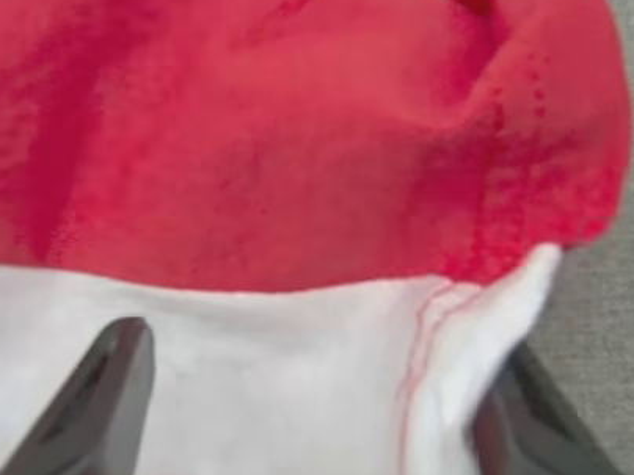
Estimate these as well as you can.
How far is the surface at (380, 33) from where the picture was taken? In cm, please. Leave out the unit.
11.1
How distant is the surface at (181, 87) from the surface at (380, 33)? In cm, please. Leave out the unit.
2.9
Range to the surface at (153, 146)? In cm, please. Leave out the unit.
11.1
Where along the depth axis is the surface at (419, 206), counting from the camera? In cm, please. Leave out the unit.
10.4
